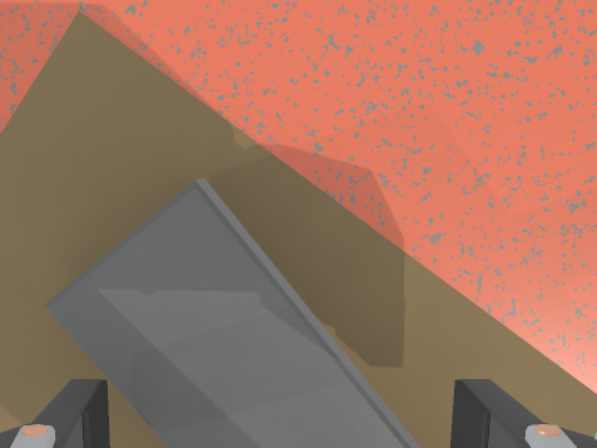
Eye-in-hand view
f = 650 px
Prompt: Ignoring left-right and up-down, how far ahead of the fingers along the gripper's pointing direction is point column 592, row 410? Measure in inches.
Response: 1.1 in or so.

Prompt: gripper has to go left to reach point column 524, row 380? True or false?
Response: False.

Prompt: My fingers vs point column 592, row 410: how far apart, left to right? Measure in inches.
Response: Around 3.8 in to the right.

